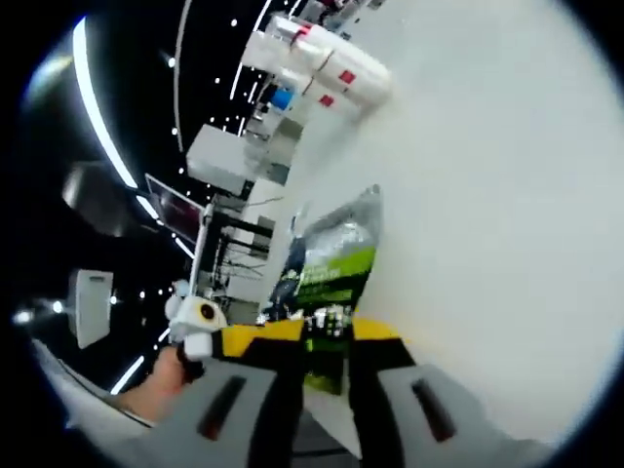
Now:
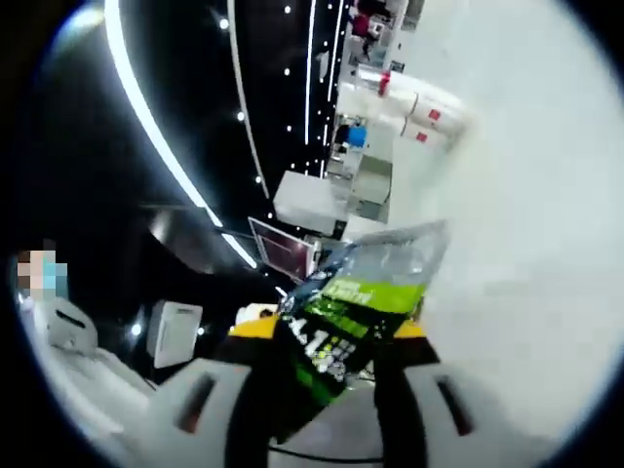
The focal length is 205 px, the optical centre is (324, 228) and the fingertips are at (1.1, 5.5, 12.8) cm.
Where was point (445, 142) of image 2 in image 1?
[356, 109]
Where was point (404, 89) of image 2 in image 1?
[320, 44]
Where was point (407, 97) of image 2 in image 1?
[319, 52]
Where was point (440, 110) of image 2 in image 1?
[355, 73]
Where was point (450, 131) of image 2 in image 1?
[365, 98]
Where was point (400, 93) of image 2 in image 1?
[314, 47]
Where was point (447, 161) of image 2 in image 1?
[355, 129]
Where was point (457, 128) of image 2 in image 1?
[373, 95]
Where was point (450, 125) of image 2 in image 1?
[365, 91]
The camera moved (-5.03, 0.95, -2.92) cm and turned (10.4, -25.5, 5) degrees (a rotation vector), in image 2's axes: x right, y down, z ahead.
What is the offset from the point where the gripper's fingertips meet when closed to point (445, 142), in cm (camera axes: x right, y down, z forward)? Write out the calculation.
Same point in image 1: (356, 109)
Lens distortion: too large to triangulate
Depth by eye ≈ 24.2 cm
Right of the camera ≈ 17.5 cm
Down from the camera ≈ -12.5 cm
Offset = (right, down, depth) - fingertips = (17.5, -12.5, 24.2) - (1.1, 5.5, 12.8) = (16.4, -18.0, 11.4) cm
Between the fingers? no
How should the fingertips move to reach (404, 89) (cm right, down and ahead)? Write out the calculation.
Same point in image 1: (320, 44)
Lens distortion: too large to triangulate
Depth by eye ≈ 20.6 cm
Right of the camera ≈ 10.3 cm
Down from the camera ≈ -18.1 cm
Offset = (right, down, depth) - fingertips = (10.3, -18.1, 20.6) - (1.1, 5.5, 12.8) = (9.2, -23.6, 7.8) cm
Between the fingers? no
